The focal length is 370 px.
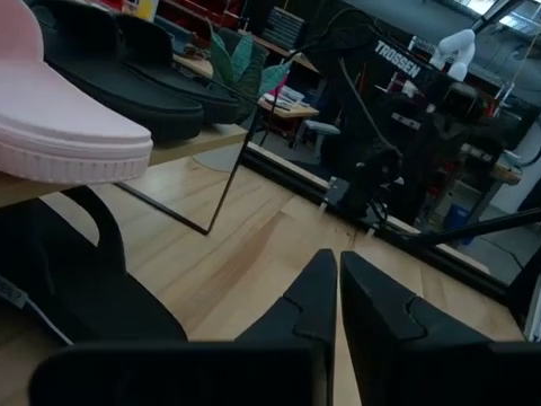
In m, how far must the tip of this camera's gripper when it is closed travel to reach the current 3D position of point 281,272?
0.373

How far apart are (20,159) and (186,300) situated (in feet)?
0.770

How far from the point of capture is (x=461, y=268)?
0.747 meters

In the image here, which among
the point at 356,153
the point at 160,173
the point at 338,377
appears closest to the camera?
the point at 338,377

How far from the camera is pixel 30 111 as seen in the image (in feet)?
0.570

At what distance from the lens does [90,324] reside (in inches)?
10.41

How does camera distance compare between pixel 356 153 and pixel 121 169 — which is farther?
pixel 356 153

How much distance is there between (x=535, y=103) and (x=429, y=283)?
429.7cm

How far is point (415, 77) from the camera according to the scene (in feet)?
2.071

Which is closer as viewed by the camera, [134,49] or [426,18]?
[134,49]

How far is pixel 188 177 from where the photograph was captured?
622 millimetres

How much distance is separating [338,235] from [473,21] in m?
4.198

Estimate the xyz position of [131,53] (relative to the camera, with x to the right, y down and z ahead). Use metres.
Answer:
(-0.140, -0.152, 0.384)

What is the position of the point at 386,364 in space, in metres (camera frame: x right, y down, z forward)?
(0.021, 0.029, 0.063)

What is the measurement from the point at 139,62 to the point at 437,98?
476 mm

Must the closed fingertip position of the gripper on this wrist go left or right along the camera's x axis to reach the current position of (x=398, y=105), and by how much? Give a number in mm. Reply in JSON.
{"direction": "right", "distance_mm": 195}

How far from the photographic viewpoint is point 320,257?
0.097 metres

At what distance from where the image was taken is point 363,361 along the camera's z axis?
0.077 m

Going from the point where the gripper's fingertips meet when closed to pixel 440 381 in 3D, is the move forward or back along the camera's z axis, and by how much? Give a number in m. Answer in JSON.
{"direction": "back", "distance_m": 0.065}

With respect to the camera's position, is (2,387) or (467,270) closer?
(2,387)

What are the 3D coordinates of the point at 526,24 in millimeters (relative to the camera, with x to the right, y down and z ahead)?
(2688, -1878, 3581)

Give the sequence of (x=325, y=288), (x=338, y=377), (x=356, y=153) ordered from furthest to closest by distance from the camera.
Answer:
(x=356, y=153), (x=338, y=377), (x=325, y=288)

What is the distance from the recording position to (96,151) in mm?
172

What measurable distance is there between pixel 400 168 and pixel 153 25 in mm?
433

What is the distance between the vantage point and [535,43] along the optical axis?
11.891 feet

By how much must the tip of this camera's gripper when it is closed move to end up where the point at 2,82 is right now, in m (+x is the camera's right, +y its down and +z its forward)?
(-0.156, -0.081, 0.090)

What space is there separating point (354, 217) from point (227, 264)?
14.40 inches
